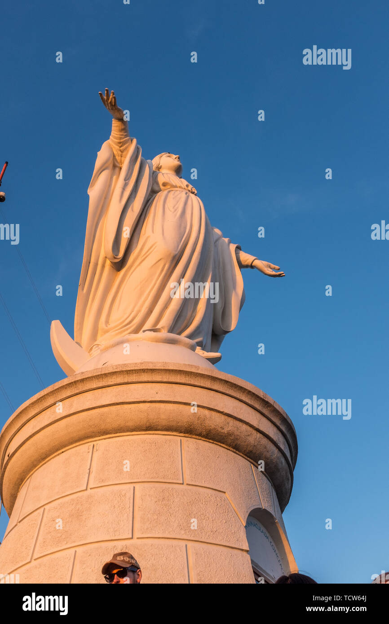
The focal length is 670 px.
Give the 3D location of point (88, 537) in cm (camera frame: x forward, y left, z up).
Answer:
(541, 85, -182)

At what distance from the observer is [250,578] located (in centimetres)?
538

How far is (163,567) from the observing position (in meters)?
5.12

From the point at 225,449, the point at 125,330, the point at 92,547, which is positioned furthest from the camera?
the point at 125,330

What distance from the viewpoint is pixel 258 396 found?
22.0 ft

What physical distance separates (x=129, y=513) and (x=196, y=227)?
435 centimetres

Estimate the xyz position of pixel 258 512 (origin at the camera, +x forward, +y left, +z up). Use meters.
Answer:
(6.37, -0.61, -1.91)

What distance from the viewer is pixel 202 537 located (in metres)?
5.47

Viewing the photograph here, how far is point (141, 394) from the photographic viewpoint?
6270 mm

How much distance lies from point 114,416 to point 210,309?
2.76 meters

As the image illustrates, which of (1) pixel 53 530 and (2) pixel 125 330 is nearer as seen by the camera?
(1) pixel 53 530

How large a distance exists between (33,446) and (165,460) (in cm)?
145

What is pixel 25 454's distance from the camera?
6633mm

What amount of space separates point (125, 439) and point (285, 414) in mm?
1766

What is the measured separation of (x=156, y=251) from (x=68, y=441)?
2835mm

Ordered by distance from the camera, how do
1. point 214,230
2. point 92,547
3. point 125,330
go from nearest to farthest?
point 92,547
point 125,330
point 214,230

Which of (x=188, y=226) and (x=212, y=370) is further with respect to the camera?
(x=188, y=226)

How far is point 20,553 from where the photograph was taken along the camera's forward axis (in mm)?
5688

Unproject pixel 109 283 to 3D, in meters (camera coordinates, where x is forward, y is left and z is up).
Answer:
(8.55, 1.08, 0.37)

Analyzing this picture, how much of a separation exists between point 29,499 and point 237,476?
194 centimetres

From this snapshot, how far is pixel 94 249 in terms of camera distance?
8.63 metres

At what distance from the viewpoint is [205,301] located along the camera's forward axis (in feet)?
27.7

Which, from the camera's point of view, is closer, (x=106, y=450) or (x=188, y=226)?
(x=106, y=450)
